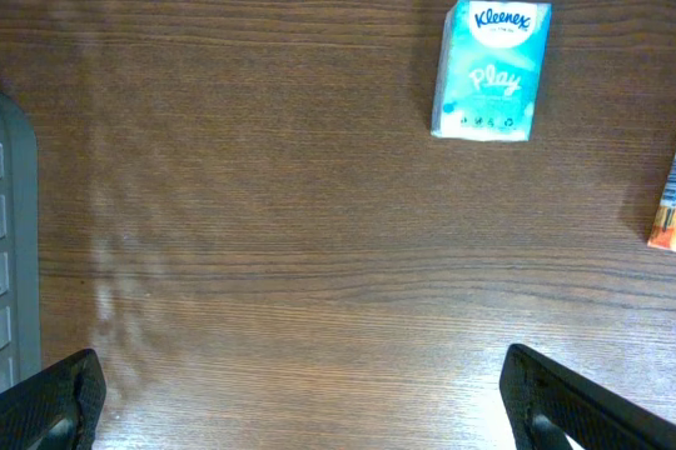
Looking down from my wrist, is the Kleenex tissue pack near (497, 30) off to my left? Format: JSON
Answer: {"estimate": false}
how far is the Kleenex tissue pack near (497, 30) in front of gripper along the direction its pointing
(Unit: metres) Format: JSON
Answer: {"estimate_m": 0.18}
in my own camera frame should I move up or down so I'm pointing straight at the Kleenex tissue pack near (497, 30)
Format: JSON
Answer: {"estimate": "up"}
